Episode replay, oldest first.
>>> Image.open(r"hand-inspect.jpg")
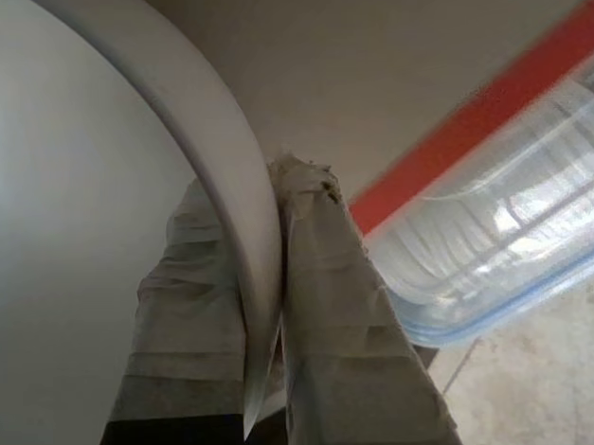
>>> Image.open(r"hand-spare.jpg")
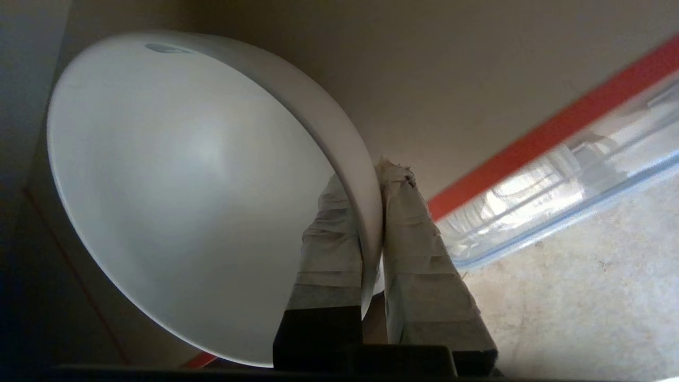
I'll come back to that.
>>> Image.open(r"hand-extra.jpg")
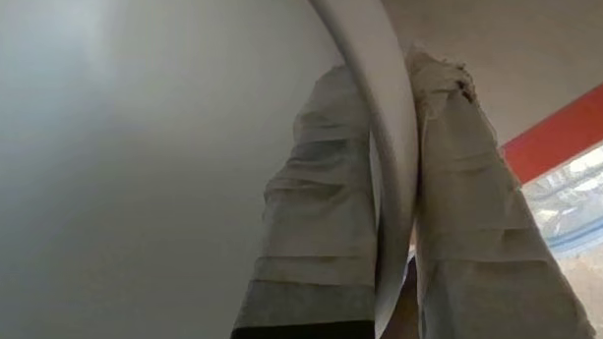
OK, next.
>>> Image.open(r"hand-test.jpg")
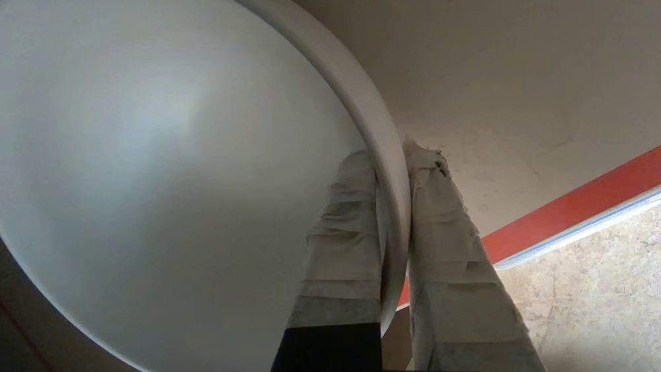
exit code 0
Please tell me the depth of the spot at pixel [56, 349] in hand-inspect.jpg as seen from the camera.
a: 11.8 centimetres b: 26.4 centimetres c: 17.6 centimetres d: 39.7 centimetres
c
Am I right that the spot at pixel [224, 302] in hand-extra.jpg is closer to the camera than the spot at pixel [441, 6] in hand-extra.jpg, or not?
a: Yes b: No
b
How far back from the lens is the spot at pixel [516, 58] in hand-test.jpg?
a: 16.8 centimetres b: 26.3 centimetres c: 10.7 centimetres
c
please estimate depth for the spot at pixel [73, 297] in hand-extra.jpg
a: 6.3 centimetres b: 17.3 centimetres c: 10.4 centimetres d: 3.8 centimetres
b
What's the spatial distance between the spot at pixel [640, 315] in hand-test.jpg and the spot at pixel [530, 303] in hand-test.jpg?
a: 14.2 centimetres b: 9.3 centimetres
a
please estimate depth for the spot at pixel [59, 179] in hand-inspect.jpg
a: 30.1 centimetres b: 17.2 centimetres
b
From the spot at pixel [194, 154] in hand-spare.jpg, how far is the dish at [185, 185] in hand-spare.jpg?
1.6 centimetres.
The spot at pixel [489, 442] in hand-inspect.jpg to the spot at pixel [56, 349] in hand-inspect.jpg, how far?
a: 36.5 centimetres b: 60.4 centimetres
b
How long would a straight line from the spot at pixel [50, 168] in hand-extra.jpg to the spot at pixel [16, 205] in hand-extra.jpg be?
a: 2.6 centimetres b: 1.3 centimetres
b
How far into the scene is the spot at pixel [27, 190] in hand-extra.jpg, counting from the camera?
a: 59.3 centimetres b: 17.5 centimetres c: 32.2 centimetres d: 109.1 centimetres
b
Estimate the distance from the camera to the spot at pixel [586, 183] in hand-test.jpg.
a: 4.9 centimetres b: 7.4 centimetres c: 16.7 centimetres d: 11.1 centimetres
d
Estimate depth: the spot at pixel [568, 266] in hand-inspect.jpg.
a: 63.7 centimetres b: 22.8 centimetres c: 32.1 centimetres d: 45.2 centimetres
c
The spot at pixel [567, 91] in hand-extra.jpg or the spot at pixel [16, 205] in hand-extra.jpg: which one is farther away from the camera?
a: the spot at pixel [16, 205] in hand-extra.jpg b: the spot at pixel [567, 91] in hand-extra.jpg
a
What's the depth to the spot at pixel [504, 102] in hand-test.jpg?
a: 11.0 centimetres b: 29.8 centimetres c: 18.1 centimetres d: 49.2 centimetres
a
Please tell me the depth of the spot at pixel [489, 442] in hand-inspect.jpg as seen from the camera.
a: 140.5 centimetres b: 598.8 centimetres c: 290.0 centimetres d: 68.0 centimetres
d
